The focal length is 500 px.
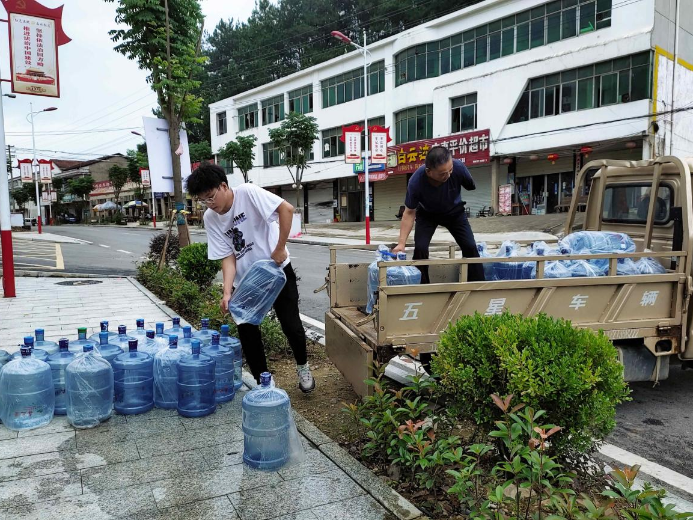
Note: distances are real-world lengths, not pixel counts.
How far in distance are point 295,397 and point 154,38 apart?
824 centimetres

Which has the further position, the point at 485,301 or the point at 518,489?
the point at 485,301

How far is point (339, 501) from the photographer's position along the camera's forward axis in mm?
2405

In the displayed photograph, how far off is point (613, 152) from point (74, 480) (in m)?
25.0

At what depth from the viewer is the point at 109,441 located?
3081 millimetres

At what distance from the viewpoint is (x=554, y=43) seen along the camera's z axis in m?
22.5

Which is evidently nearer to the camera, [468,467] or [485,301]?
[468,467]

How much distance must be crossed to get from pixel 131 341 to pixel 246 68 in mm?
52505

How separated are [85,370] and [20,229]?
123 feet

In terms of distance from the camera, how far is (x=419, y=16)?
37.8 m

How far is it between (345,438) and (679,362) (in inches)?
113

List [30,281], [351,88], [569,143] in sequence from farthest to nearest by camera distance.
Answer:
[351,88]
[569,143]
[30,281]

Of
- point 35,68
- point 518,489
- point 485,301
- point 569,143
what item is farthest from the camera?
point 569,143

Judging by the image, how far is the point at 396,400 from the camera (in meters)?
3.33

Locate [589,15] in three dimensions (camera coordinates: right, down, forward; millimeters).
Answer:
(10360, -10435, 21369)

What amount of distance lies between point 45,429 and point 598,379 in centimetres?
328

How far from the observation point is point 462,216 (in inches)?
173

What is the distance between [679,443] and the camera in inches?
132

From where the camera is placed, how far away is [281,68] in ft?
166

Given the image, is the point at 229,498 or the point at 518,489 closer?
the point at 518,489

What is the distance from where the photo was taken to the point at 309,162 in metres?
37.0

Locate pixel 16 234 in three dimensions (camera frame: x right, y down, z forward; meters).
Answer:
(-18.10, -1.39, 27.80)

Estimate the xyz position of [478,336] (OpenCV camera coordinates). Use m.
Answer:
(0.65, 0.38, 2.46)
